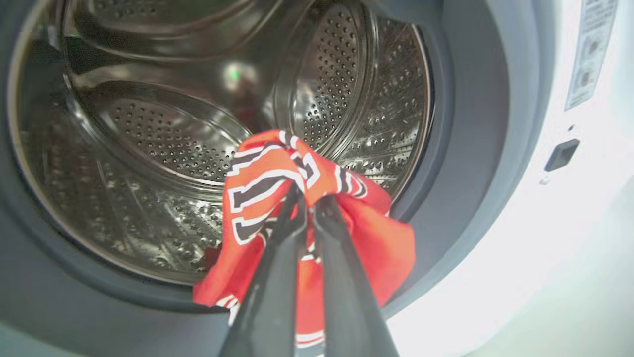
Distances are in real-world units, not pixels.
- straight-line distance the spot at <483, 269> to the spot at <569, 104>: 16.3 cm
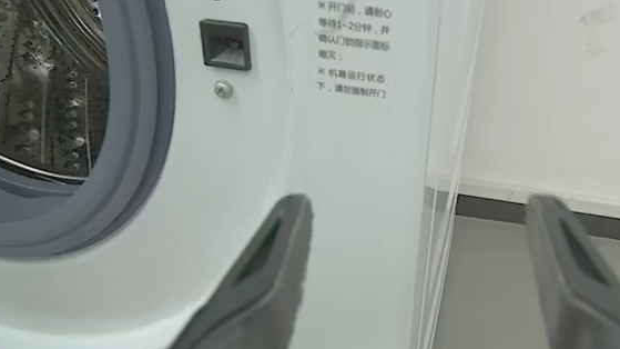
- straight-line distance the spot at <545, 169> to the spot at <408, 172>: 70.4 cm
